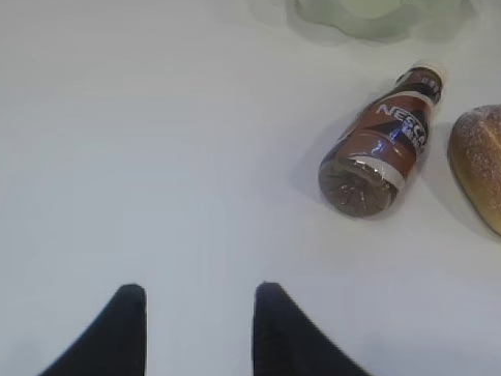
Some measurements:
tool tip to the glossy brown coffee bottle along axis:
10.0 inches.
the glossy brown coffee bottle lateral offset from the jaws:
5.2 inches to the right.
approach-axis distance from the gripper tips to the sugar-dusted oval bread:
9.6 inches.
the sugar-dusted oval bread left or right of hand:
Right.
